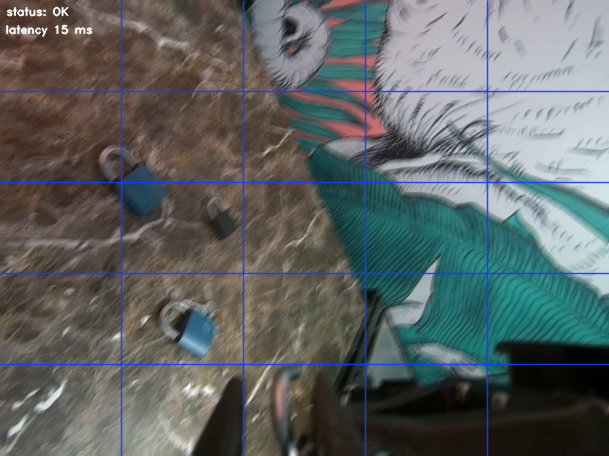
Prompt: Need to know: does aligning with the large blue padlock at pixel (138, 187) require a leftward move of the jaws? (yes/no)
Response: Yes.

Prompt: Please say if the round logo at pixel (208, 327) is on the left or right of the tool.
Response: Left, that's it.

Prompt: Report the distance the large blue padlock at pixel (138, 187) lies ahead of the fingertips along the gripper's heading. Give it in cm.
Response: About 23.1 cm along the axis.

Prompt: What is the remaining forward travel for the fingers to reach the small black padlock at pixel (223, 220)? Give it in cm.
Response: Approx. 29.4 cm.

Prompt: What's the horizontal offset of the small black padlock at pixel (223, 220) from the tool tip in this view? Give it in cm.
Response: Roughly 6.3 cm left.

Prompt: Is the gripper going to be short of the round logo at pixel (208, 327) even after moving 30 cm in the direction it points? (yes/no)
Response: No.

